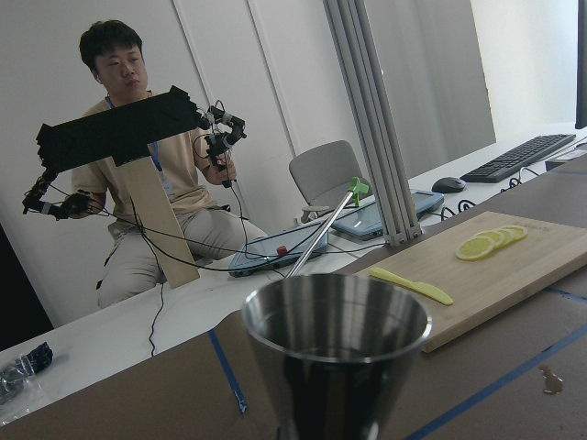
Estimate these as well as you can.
the point at (217, 46) depth estimate (m): 2.52
camera depth of the point at (437, 284) (m): 0.60
point-to-point distance the point at (217, 46)–the point at (309, 148) (m): 0.84
camera proximity the point at (213, 153) vs the point at (309, 148): point at (213, 153)
depth of the point at (491, 321) (m): 0.51
viewer distance to the point at (172, 116) (m): 1.22
the point at (293, 152) camera depth (m): 2.79
